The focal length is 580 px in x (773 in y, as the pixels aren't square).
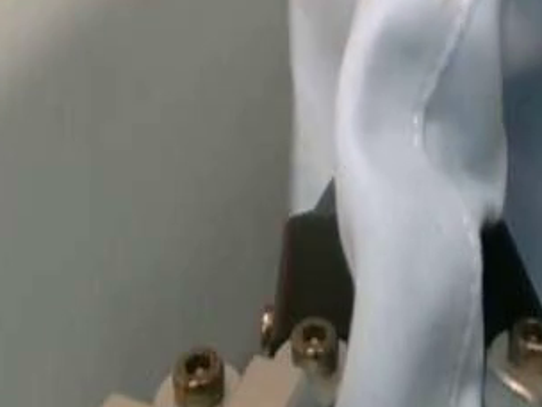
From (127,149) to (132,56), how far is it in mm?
66

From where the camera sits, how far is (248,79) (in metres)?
0.676

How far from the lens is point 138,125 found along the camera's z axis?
21.87 inches

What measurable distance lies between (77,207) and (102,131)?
57 millimetres

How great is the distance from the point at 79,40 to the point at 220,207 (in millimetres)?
201

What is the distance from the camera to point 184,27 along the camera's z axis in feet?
1.977

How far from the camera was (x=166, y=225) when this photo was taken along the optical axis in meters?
0.580

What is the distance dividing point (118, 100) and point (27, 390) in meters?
0.199

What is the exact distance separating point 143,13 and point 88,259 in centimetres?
18.3

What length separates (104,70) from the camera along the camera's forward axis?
527 mm

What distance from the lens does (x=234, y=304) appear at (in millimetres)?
652

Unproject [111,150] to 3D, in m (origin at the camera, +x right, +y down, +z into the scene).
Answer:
(-0.140, -0.035, 0.530)

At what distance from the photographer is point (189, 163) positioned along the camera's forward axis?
60.5cm

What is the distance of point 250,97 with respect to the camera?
67.8 cm

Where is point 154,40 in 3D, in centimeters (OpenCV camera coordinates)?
(-11.2, -11.8, 57.5)

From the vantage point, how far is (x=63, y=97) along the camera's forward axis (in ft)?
1.611

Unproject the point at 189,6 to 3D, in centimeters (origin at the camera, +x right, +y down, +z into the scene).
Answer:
(-8.2, -15.2, 60.9)

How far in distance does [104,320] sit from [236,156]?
0.692 ft
